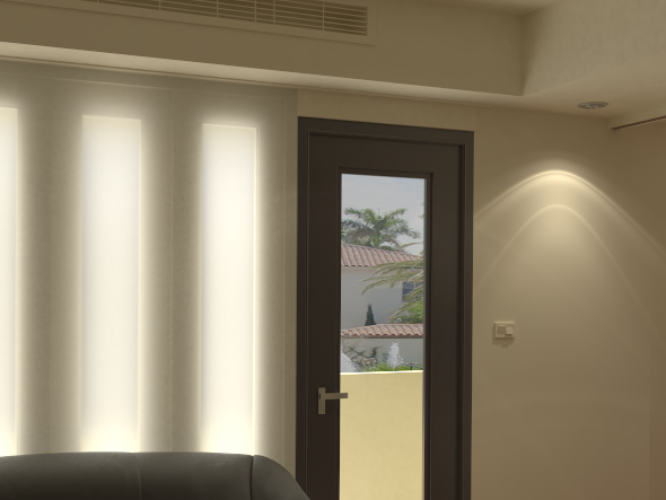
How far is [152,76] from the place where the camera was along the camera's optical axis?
180 inches

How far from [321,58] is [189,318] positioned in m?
1.34

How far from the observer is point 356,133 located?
198 inches

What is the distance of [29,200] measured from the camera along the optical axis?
4.30 m

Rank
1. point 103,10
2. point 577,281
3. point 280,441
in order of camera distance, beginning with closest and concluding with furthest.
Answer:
point 103,10, point 280,441, point 577,281

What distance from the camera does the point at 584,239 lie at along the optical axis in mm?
5608

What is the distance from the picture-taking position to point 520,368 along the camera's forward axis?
5393 millimetres

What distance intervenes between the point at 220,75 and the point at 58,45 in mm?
790

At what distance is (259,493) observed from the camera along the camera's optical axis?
170 inches

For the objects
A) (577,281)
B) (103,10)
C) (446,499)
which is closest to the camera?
(103,10)

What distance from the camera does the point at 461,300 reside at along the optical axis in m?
5.26

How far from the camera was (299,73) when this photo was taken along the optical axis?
181 inches

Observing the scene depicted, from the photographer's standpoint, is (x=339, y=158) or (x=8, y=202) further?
(x=339, y=158)

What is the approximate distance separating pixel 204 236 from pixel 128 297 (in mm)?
462

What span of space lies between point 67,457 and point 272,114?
1867 millimetres

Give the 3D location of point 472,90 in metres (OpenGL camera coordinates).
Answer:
(0.68, 0.77, -4.97)

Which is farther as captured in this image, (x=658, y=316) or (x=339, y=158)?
(x=658, y=316)

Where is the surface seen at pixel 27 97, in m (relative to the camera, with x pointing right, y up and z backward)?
(-1.32, 0.66, -4.32)

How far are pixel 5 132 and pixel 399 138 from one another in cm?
193

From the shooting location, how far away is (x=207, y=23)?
14.4 ft

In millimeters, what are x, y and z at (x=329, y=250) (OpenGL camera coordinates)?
(-21, -1, -4957)

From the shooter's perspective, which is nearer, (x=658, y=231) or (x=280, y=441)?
(x=280, y=441)

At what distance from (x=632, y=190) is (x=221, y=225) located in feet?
8.13
